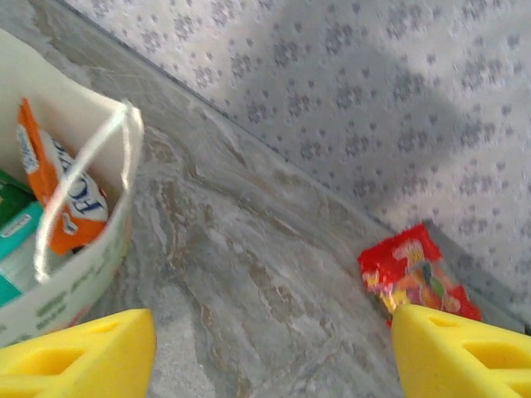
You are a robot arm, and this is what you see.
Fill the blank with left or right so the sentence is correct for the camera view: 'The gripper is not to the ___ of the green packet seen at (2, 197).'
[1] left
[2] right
1
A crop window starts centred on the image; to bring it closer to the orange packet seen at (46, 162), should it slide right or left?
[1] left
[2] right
1
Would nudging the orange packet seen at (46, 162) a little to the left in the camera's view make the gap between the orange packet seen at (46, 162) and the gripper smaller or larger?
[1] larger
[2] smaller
1
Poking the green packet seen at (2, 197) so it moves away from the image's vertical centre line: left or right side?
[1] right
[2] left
1
